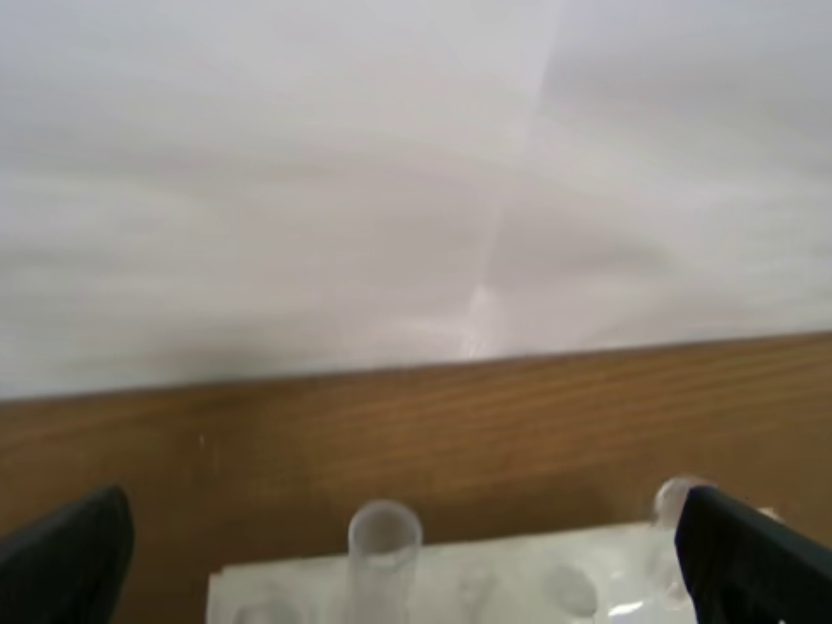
Input: Straight-line distance, gripper fingertips to the test tube located at (383, 588)?
Options: 0.13 m | 0.07 m
Output: 0.07 m
